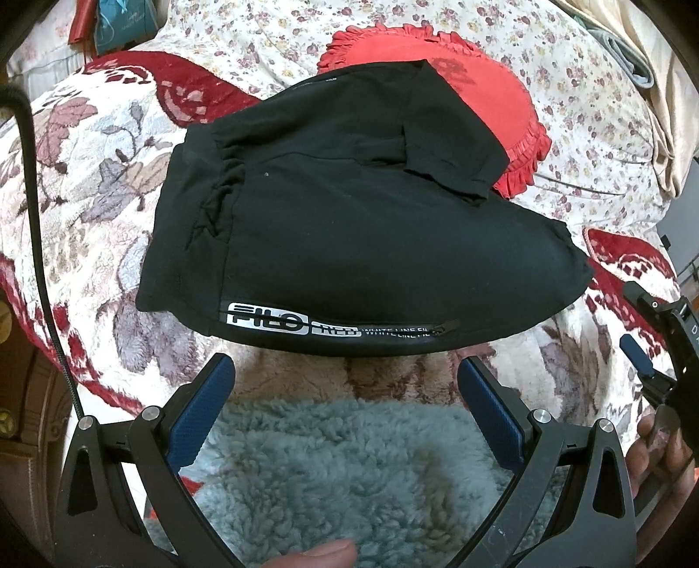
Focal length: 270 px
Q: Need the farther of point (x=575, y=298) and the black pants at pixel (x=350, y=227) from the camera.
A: Between the black pants at pixel (x=350, y=227) and point (x=575, y=298), the one that lies farther from the camera is point (x=575, y=298).
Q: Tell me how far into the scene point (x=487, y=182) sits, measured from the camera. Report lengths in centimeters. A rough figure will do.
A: Measured from the camera, point (x=487, y=182) is 28 cm away.
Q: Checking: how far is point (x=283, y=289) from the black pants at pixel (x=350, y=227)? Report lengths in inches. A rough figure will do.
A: The 3D distance between point (x=283, y=289) and the black pants at pixel (x=350, y=227) comes to 3 in.
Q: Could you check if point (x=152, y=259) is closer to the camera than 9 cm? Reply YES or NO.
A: NO.
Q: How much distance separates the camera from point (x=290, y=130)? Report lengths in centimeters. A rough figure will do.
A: The depth of point (x=290, y=130) is 27 cm.
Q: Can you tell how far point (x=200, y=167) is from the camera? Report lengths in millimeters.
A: The z-distance from the camera to point (x=200, y=167) is 205 mm.
